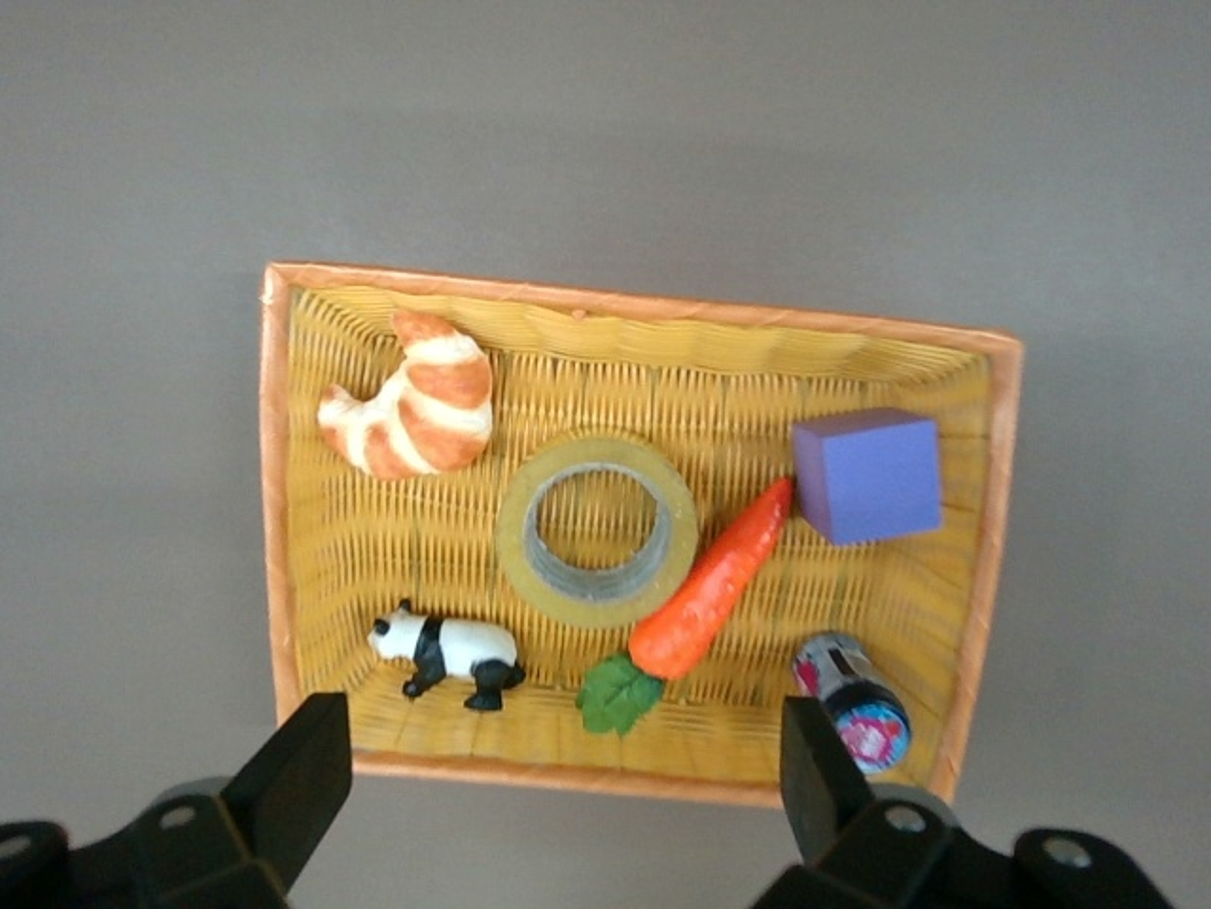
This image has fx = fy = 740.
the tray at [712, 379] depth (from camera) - 0.442 m.
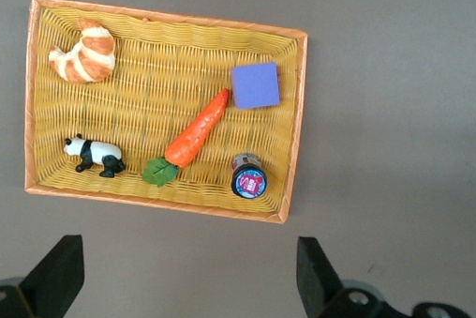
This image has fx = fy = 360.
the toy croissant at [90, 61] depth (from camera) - 0.523 m.
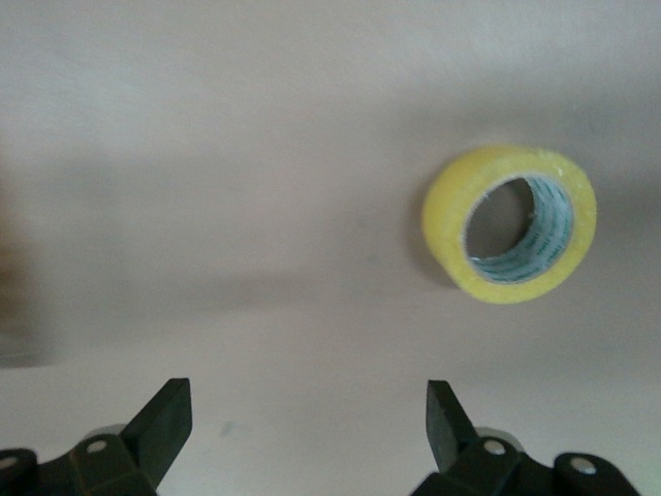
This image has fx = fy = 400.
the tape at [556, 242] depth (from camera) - 0.292 m.
